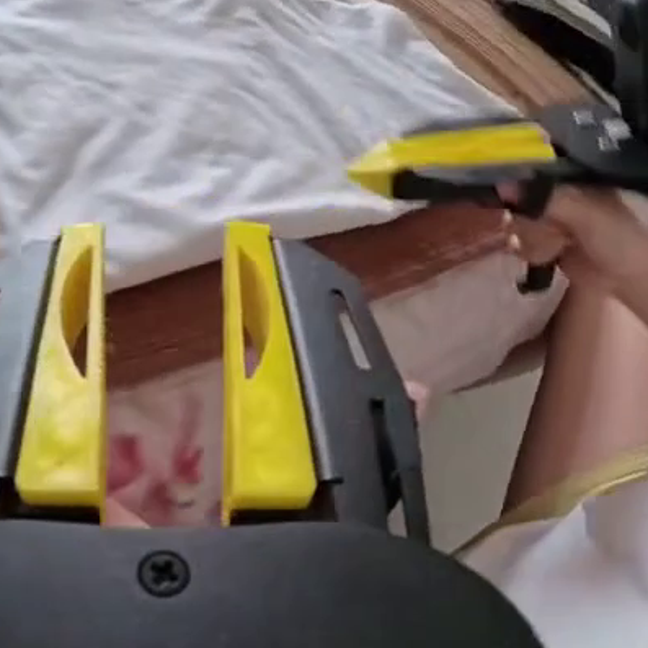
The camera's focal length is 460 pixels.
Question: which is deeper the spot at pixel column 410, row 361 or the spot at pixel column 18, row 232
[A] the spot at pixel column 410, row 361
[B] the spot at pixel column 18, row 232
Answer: [A] the spot at pixel column 410, row 361

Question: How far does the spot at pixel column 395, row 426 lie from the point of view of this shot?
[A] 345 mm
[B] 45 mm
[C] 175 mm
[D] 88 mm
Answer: [D] 88 mm

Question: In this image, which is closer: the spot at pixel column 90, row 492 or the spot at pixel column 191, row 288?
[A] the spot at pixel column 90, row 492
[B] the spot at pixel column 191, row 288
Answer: [A] the spot at pixel column 90, row 492

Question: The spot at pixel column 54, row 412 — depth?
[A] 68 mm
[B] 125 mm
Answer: [A] 68 mm

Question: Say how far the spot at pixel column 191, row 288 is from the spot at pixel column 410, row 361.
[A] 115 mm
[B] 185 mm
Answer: [B] 185 mm

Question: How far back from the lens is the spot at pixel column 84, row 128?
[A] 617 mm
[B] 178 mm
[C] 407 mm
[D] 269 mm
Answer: [D] 269 mm

